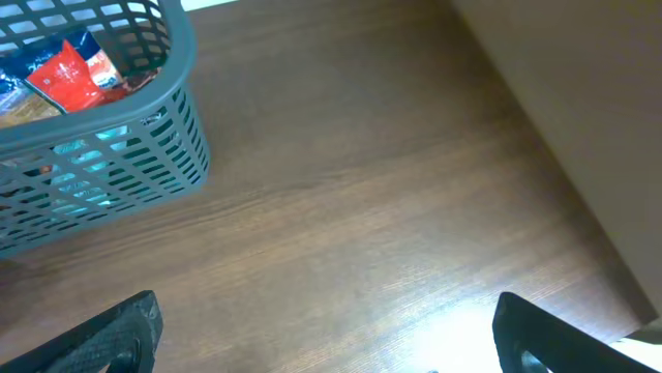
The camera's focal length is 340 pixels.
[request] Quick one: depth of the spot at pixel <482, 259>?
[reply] ~20 inches
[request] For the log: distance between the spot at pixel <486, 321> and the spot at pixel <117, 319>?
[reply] ~21 inches
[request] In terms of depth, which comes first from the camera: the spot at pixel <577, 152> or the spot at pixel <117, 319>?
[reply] the spot at pixel <117, 319>
